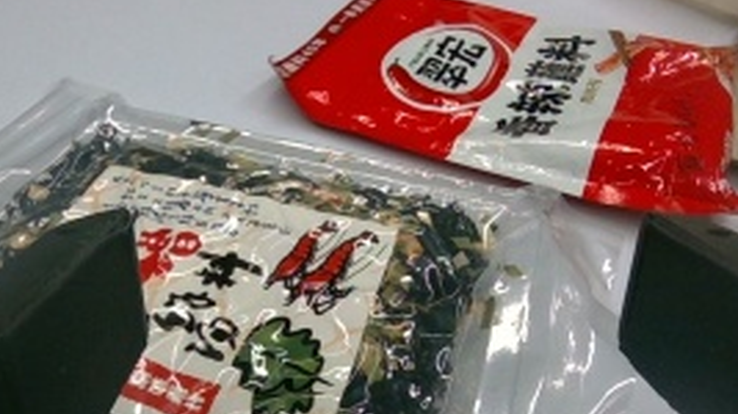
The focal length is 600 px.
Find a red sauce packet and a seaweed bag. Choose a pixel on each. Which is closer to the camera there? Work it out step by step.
Red sauce packet: at (587, 111), depth ≈ 27.3 cm
Seaweed bag: at (474, 396), depth ≈ 18.1 cm
Depths: 18.1 < 27.3
Answer: seaweed bag
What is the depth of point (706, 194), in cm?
22.9
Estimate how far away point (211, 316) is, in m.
0.191
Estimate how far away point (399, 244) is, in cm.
21.8
